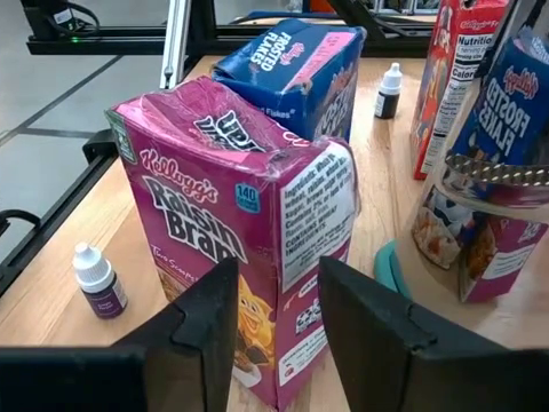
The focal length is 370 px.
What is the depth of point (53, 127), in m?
2.195
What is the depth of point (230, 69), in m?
0.145
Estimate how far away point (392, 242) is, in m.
0.227
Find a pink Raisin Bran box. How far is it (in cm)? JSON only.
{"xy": [239, 229], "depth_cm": 10.5}
